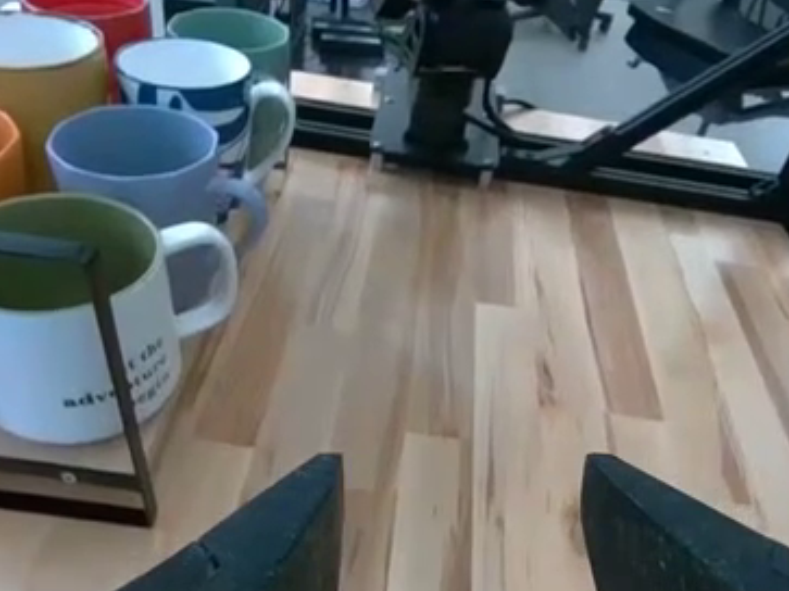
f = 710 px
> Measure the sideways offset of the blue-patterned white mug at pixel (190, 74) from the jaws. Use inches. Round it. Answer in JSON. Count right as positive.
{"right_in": -6}
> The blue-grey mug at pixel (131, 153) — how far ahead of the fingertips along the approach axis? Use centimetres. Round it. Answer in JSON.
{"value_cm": 33}
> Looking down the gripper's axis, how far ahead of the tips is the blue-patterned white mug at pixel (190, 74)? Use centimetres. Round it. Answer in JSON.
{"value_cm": 36}
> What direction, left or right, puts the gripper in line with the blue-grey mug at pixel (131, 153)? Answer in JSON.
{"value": "left"}
